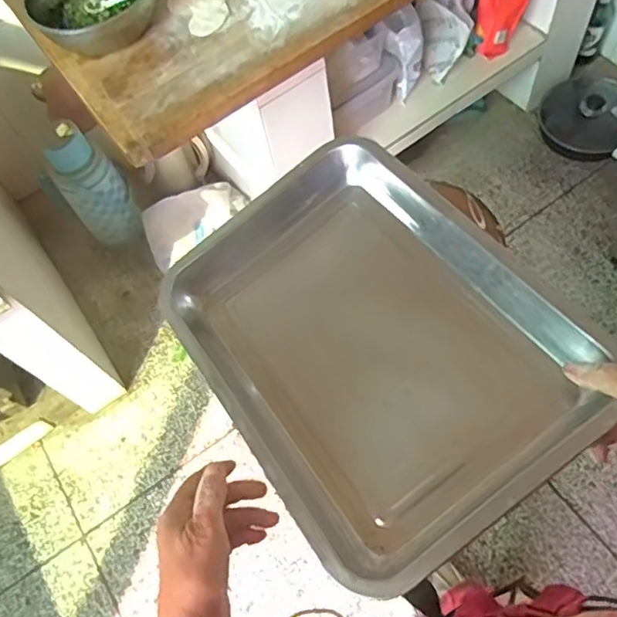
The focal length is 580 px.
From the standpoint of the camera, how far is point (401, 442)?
47.6 centimetres

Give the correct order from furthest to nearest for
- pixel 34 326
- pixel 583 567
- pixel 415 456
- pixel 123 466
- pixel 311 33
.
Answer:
pixel 123 466 > pixel 583 567 > pixel 34 326 > pixel 311 33 > pixel 415 456

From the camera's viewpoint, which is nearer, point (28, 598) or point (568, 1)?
point (28, 598)

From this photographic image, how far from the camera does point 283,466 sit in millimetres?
455

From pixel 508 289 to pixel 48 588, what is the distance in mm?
1339

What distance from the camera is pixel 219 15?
96.7cm

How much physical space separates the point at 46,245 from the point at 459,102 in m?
1.354

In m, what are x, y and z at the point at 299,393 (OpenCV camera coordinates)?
(-0.008, 0.074, 0.512)

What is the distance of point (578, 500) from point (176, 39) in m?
1.215

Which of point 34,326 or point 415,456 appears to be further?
point 34,326

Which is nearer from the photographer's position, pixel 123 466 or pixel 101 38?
pixel 101 38

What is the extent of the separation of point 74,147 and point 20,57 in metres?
0.351

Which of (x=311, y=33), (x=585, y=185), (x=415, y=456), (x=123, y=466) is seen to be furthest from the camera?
(x=585, y=185)

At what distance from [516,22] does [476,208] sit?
76.0 centimetres

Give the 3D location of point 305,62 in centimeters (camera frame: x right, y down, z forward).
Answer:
(-0.5, -40.3, 95.1)

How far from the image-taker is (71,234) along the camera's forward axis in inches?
74.14

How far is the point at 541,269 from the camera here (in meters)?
1.545

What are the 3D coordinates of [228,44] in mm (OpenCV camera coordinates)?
(-129, -429, 934)

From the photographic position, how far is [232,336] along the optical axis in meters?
0.548

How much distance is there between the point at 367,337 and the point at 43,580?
1.234 m

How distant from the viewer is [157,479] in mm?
1426

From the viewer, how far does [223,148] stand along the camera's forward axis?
62.11 inches

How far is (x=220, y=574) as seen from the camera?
1.298ft
